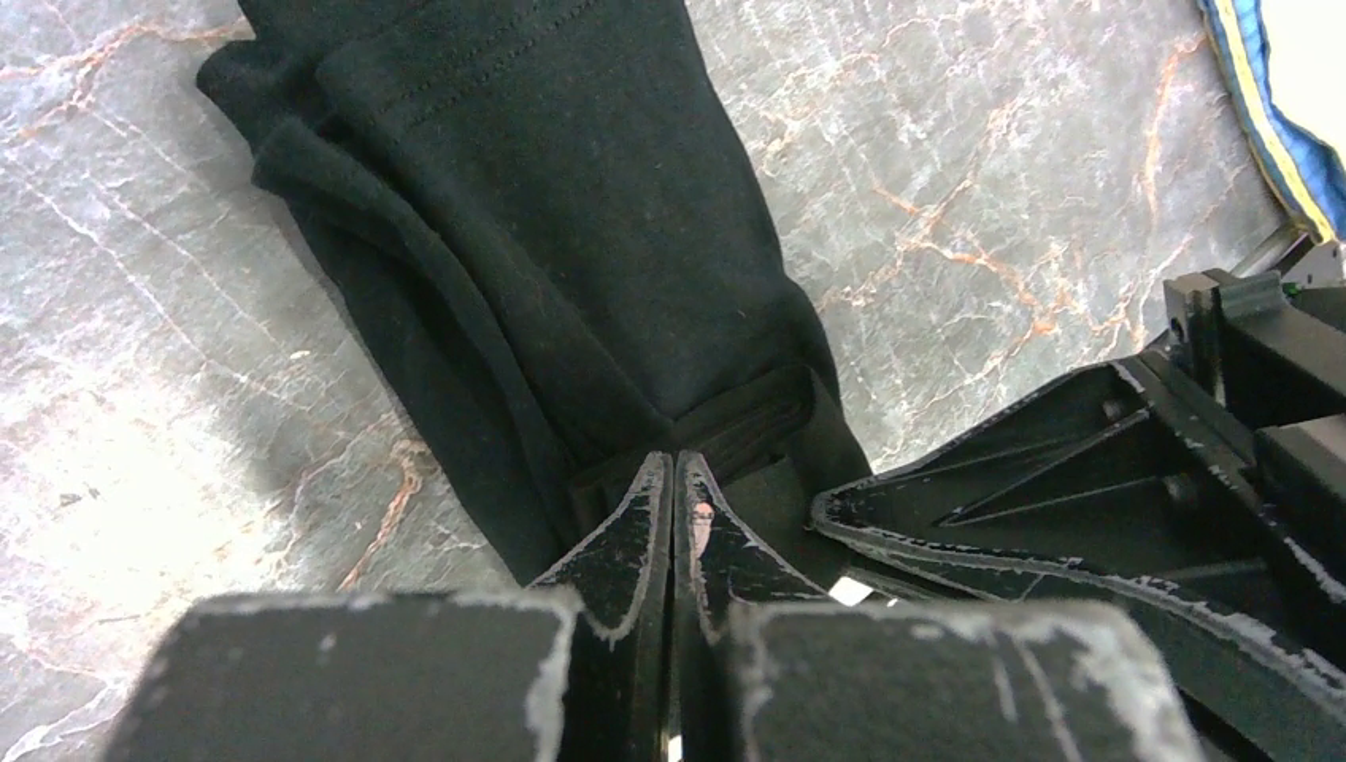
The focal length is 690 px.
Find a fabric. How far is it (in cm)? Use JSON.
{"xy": [502, 159], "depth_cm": 14.5}
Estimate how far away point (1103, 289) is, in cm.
28.9
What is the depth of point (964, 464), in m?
0.163
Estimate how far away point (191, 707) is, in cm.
3.1
